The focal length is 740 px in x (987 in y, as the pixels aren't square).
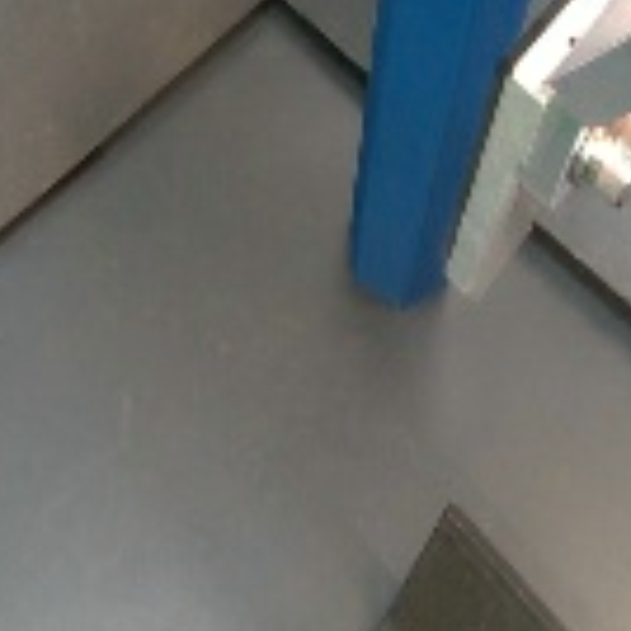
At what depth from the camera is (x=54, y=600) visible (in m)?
0.274

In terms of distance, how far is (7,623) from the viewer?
10.60 inches

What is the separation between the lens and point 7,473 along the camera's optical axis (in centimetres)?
29.0

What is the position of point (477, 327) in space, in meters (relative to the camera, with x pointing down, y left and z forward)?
(0.003, -0.071, 0.333)

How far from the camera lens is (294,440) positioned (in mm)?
305

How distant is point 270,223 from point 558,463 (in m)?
0.145

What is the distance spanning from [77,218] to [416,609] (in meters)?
0.197

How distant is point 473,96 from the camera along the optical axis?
0.251m

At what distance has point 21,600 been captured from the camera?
0.894 feet

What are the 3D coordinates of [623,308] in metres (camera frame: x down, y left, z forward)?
(-0.003, -0.137, 0.341)

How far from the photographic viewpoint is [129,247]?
0.336 meters

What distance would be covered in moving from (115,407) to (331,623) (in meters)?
0.108

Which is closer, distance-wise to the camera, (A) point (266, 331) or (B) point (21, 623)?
(B) point (21, 623)

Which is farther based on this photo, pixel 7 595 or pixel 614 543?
pixel 614 543

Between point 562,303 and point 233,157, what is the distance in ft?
0.530

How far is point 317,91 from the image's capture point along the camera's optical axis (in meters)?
0.381

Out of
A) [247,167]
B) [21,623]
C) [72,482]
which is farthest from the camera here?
[247,167]

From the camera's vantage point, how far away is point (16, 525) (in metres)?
0.283

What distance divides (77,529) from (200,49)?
0.634 feet

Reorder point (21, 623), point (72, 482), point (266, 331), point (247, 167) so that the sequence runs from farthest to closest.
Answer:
point (247, 167)
point (266, 331)
point (72, 482)
point (21, 623)

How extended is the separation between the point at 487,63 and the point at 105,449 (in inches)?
7.21

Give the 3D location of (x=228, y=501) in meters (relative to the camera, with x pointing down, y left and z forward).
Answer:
(0.054, 0.035, 0.294)

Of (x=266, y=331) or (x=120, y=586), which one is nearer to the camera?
(x=120, y=586)
